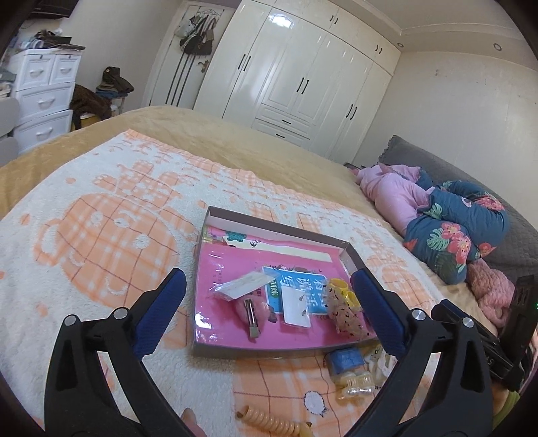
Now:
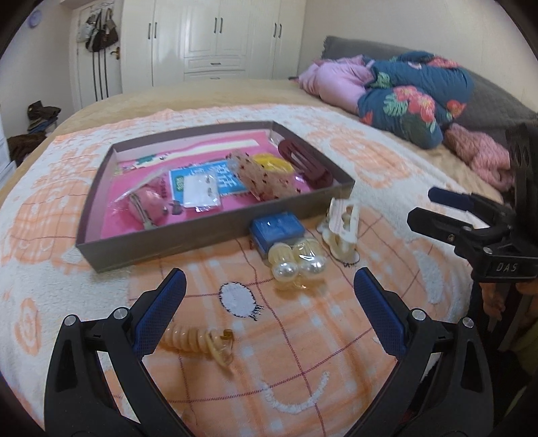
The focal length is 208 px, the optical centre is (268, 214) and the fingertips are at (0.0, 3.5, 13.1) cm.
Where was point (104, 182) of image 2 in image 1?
[200, 252]
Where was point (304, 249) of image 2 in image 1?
[364, 379]
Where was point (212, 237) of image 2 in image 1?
[301, 354]
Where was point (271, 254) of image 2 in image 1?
[345, 379]
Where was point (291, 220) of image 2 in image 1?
[357, 355]
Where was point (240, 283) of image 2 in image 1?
[317, 392]
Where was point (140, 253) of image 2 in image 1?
[245, 356]
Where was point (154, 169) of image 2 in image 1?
[247, 256]
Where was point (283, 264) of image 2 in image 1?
[352, 388]
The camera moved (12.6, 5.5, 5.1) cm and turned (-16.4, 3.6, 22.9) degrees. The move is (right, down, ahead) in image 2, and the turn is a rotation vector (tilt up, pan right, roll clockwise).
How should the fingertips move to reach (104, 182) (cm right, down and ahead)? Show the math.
Same point in image 1: (200, 252)
Lens distortion: too large to triangulate
Depth by eye ~ 20.9 cm
Right of the camera ~ -21.9 cm
Down from the camera ~ -4.2 cm
From the fingertips = (right, down, depth) - fingertips = (-21.9, -4.2, 20.9) - (0.0, 3.5, 13.1) = (-21.9, -7.7, 7.8) cm
Between the fingers? no
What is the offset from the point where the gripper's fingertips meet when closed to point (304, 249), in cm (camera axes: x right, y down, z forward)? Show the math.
Same point in image 1: (364, 379)
Lens distortion: too large to triangulate
Depth by eye ~ 15.6 cm
Right of the camera = (x - centre x) * depth / focal length = (304 - 268) * 15.6 / 208 = 2.7 cm
Down from the camera = (y - centre y) * depth / focal length = (249 - 214) * 15.6 / 208 = 2.6 cm
From the fingertips = (right, down, depth) - fingertips = (2.7, 2.6, 15.6) - (0.0, 3.5, 13.1) = (2.7, -0.9, 2.5) cm
Between the fingers? no
